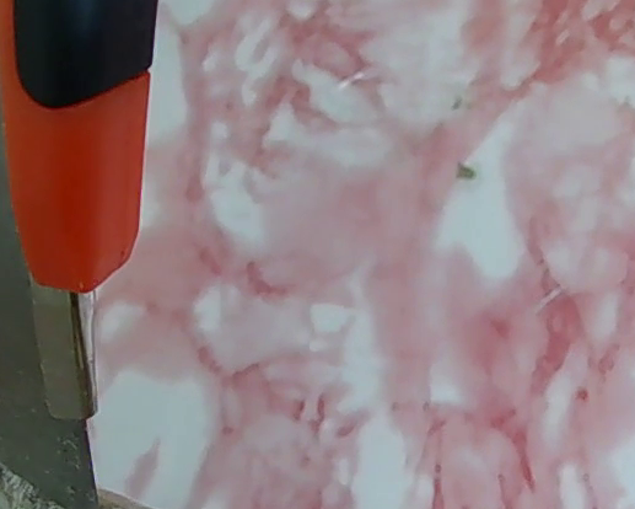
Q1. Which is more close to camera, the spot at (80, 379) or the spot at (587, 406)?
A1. It looks like the spot at (80, 379) is nearer.

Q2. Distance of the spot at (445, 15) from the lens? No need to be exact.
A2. About 0.33 metres.

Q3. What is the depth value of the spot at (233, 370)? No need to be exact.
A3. Its depth is about 0.28 metres.

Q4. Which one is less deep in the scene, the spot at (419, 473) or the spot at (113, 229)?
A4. the spot at (113, 229)

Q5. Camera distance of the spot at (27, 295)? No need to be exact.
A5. Looks like 0.08 metres.

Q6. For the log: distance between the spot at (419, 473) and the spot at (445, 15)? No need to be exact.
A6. Estimated: 0.19 metres.

